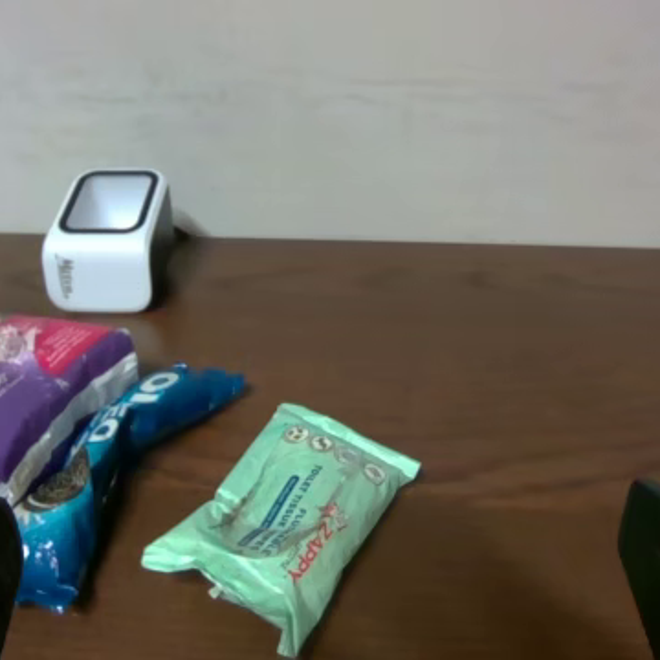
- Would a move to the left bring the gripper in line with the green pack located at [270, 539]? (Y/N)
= Y
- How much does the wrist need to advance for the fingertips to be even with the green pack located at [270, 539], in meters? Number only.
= 0.124
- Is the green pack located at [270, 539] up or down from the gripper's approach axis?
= down
